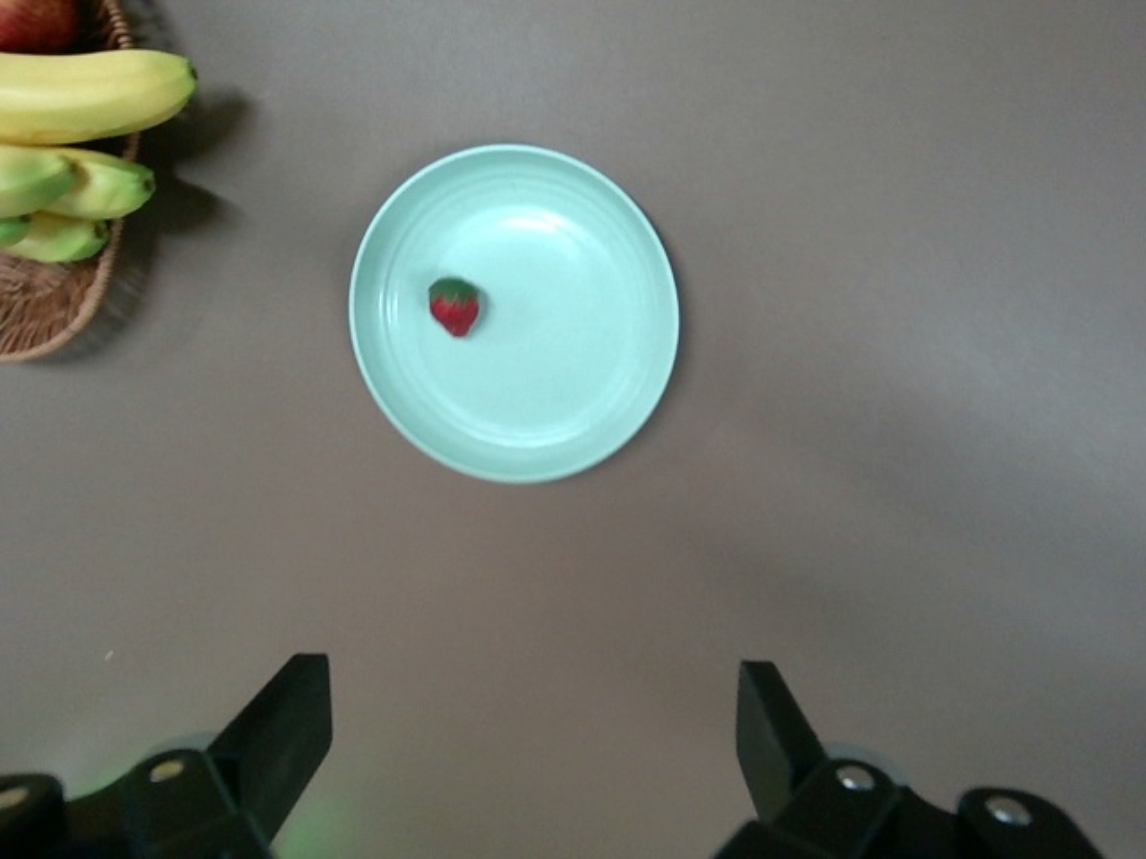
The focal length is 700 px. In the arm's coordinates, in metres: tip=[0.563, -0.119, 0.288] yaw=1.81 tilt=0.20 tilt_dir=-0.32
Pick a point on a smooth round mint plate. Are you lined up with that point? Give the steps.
Smooth round mint plate: pixel (530, 398)
Going straight down, the gripper lands at: (609, 422)
Gap right in the image ≈ -0.051 m
Gap up in the image ≈ 0.012 m
Image right, in the arm's axes = (cos(yaw), sin(yaw)) = (cos(1.81), sin(1.81)) = (-0.237, 0.972)
Image up, in the arm's axes = (-sin(yaw), cos(yaw)) = (-0.972, -0.237)
Move = gap right × image right + gap up × image up = -0.051 × (-0.237, 0.972) + 0.012 × (-0.972, -0.237) = (0.000, -0.052) m
Target = tip + move = (0.563, -0.119) + (0.000, -0.052) = (0.563, -0.171) m
Distance to move = √(0.000² + (-0.052)²) = 0.052 m
Lined up (within 0.02 m)? 0.052 ≥ 0.02, so no
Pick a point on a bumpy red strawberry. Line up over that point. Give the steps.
Bumpy red strawberry: pixel (455, 303)
Going straight down, the gripper lands at: (609, 422)
Gap right in the image ≈ -0.089 m
Gap up in the image ≈ 0.074 m
Image right, in the arm's axes = (cos(yaw), sin(yaw)) = (cos(1.81), sin(1.81)) = (-0.237, 0.972)
Image up, in the arm's axes = (-sin(yaw), cos(yaw)) = (-0.972, -0.237)
Move = gap right × image right + gap up × image up = -0.089 × (-0.237, 0.972) + 0.074 × (-0.972, -0.237) = (-0.051, -0.104) m
Target = tip + move = (0.563, -0.119) + (-0.051, -0.104) = (0.512, -0.223) m
Distance to move = √((-0.051)² + (-0.104)²) = 0.116 m
Lined up already (within 0.02 m)? 0.116 ≥ 0.02, so no
